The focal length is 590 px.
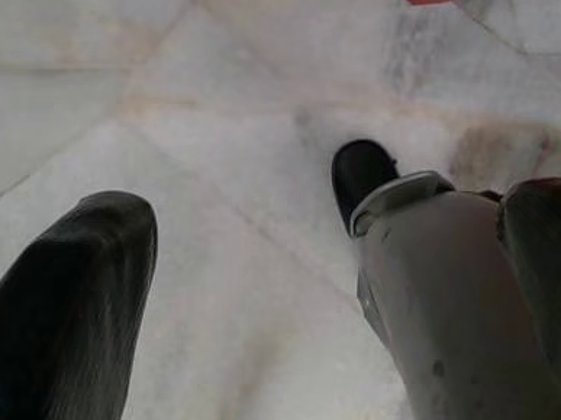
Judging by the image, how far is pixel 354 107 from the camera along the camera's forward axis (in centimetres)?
62.0

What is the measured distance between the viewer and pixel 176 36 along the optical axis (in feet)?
2.04

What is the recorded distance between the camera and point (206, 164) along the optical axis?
0.64 m

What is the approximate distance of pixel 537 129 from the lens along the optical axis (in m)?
0.61

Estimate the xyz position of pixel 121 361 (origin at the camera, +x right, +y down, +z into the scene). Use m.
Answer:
(-0.023, 0.022, 0.086)

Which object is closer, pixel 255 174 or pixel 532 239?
pixel 532 239

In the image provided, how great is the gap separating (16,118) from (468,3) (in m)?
0.50

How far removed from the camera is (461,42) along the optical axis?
60.5 centimetres

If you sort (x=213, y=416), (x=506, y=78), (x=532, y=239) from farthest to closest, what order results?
(x=213, y=416) → (x=506, y=78) → (x=532, y=239)

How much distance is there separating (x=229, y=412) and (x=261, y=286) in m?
0.15

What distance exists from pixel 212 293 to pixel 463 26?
0.39m

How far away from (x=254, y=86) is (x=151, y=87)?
0.11 metres

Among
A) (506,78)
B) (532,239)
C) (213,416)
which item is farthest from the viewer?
(213,416)

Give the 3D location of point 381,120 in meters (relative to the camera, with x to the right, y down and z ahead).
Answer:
(0.108, -0.095, 0.621)

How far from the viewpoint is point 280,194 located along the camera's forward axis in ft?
2.08

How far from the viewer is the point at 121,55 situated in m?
0.63

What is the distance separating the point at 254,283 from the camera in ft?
2.13

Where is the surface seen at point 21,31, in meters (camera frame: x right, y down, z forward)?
(-0.281, -0.194, 0.631)

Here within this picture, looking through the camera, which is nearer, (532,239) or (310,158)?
(532,239)

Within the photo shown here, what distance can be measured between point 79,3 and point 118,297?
2.038ft

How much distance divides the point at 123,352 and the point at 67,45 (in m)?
0.61

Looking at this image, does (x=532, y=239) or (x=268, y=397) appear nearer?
(x=532, y=239)

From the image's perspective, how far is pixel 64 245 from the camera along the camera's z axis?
74 mm
